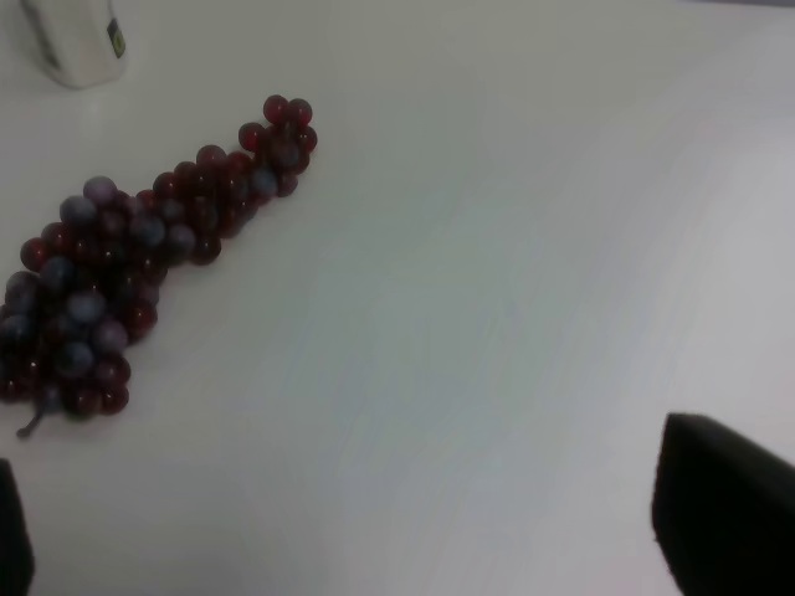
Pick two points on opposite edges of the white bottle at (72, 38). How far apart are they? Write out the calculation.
Real span ≈ 5.6 cm
Edges: (39, 49), (120, 23)
Apparent span = √((120 − 39)² + (49 − 23)²) = 85 px
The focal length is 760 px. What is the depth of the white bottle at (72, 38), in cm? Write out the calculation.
Distance from the camera = focal length × real span ÷ apparent span = 760 × 5.6 ÷ 85 = 50.1 cm
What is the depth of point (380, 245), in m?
0.463
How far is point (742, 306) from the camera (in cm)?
43.8
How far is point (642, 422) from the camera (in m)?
0.396
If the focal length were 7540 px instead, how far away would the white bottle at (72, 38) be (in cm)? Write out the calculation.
Distance from the camera = focal length × real span ÷ apparent span = 7540 × 5.6 ÷ 85 = 496.8 cm
